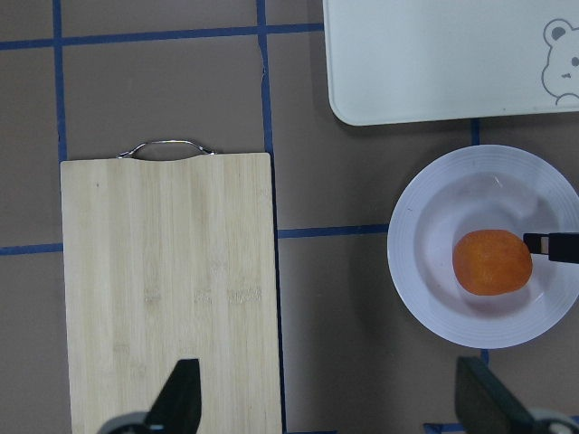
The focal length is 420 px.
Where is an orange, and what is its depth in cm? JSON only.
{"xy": [491, 258], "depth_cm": 42.7}
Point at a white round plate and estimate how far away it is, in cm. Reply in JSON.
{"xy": [483, 185], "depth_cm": 47.6}
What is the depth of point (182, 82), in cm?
49.6
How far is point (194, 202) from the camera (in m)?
0.49
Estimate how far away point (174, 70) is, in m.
0.49
